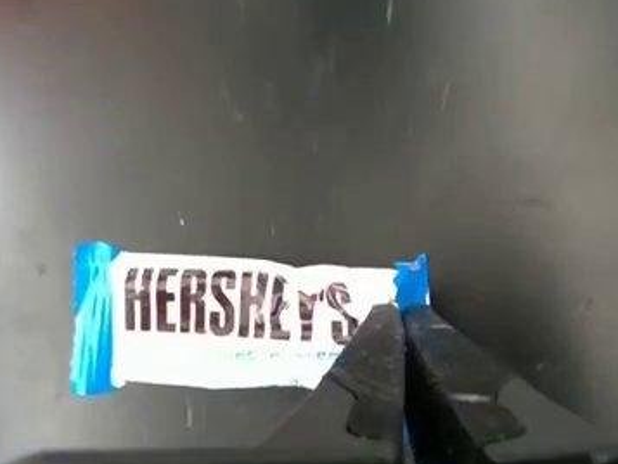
Identify whichever of the spot at pixel (575, 172) and the spot at pixel (411, 374) lies farther from the camera. Answer: the spot at pixel (575, 172)
The blue-and-white candy bar at (239, 324) and the spot at pixel (7, 165): which one is nearer to the camera? Answer: the blue-and-white candy bar at (239, 324)
Find the depth of the spot at pixel (243, 300). Answer: 134 mm
Please tell me the depth of the spot at pixel (139, 357) as seen from the camera. Answer: 135 mm
Tell me how far into the scene the spot at pixel (383, 366) sits, measured from the camera. Answer: 78 mm
